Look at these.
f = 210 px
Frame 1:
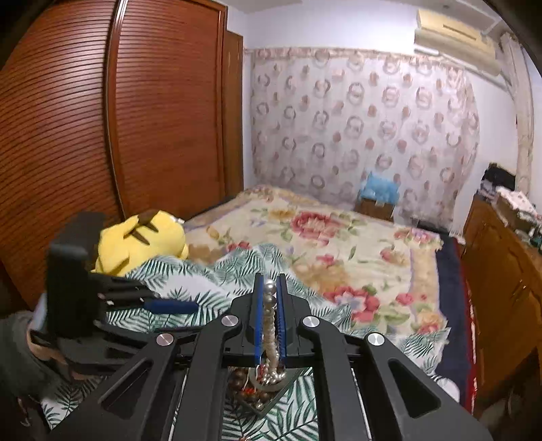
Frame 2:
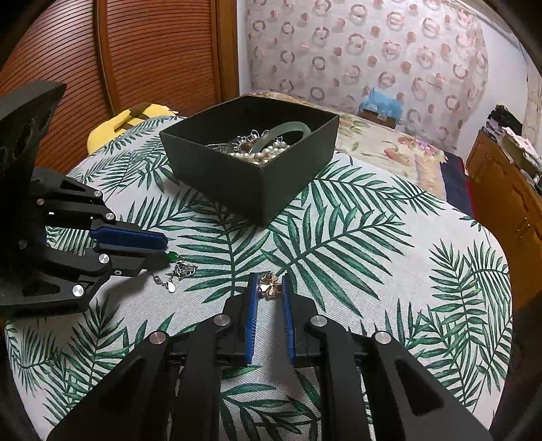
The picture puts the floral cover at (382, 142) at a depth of 0.89m.
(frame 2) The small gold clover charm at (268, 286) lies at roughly 0.13m from the camera.
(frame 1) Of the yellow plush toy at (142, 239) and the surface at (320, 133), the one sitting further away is the surface at (320, 133).
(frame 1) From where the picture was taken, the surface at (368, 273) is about 0.80m away.
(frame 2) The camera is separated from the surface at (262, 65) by 1.68m.
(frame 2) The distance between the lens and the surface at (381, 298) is 0.12m.
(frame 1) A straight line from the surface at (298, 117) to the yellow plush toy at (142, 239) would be 1.79m long.
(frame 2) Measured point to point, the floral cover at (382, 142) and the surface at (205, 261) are 1.07m apart.
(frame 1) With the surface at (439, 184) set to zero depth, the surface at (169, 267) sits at -0.97m.
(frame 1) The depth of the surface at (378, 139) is 1.58m.
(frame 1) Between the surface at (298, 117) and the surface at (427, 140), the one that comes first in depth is the surface at (427, 140).
